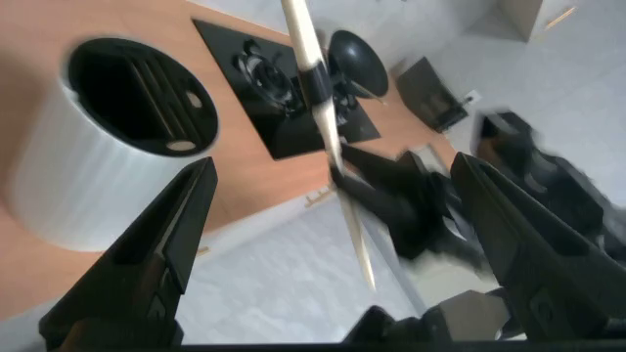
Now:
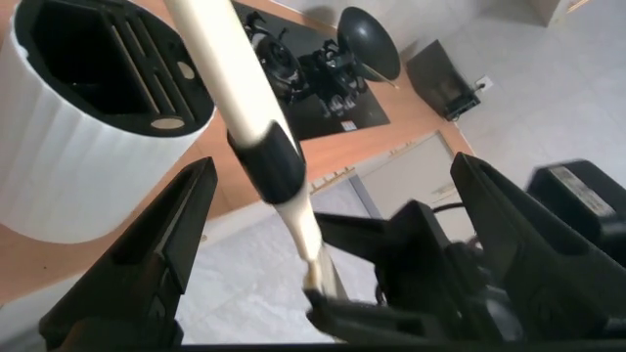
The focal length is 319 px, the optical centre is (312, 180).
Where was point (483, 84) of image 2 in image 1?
[471, 97]
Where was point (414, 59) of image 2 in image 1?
[403, 75]
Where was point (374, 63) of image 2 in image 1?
[363, 81]
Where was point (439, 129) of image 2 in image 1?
[430, 141]
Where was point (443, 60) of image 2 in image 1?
[431, 75]
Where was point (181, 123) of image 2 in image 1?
[192, 145]
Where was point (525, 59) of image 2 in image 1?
[509, 72]
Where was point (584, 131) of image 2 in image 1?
[568, 140]
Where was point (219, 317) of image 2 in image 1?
[220, 331]
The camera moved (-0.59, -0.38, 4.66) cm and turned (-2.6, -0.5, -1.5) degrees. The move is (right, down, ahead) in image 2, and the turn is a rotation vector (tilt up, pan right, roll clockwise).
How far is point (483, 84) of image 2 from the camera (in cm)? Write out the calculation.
In image 1: (471, 97)
Lens distortion: small
Corrected for the turn = (471, 97) rotated by (2.6, 0.5, 1.5) degrees = (479, 85)
Parallax in x = 479 - 483 = -4 px, too small to triangulate
Depth ≈ 188.1 cm
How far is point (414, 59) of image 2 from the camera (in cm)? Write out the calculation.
In image 1: (403, 75)
Lens distortion: small
Corrected for the turn = (403, 75) rotated by (2.6, 0.5, 1.5) degrees = (410, 61)
Parallax in x = 410 - 414 = -4 px, too small to triangulate
Depth ≈ 173.0 cm
